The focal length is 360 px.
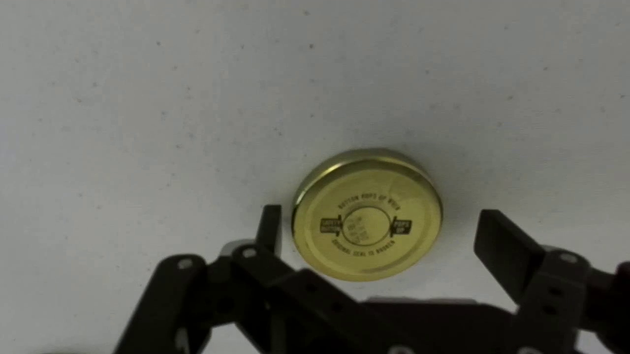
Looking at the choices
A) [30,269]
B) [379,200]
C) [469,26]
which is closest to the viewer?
[469,26]

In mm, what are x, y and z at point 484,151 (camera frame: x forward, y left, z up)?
(155, -72, 12)

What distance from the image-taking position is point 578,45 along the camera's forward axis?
135mm

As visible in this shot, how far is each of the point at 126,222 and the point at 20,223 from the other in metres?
0.046

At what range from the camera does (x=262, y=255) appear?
4.45 inches

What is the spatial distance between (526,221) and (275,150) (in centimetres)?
12.6

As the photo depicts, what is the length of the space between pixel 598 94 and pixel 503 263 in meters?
0.078

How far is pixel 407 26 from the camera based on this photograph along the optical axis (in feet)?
0.421

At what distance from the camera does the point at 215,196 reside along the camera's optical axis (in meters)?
0.159

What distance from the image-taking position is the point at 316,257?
16.3 centimetres

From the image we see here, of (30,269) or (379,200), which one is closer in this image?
(379,200)

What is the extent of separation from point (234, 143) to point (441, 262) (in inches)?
4.73

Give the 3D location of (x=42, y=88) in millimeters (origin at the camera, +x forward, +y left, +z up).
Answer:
(133, 101, 33)

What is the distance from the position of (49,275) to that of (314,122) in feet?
0.492

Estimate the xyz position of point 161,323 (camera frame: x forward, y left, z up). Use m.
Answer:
(0.084, 0.036, -0.034)

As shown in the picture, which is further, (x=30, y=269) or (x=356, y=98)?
(x=30, y=269)

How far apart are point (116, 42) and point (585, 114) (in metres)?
0.183

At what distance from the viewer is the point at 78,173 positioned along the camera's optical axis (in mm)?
150

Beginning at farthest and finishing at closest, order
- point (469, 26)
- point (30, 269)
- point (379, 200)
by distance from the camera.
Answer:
point (30, 269) → point (379, 200) → point (469, 26)

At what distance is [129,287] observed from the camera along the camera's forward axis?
0.183 metres

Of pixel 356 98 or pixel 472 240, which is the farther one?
pixel 472 240

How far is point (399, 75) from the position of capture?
0.449 ft

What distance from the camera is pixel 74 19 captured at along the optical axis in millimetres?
123
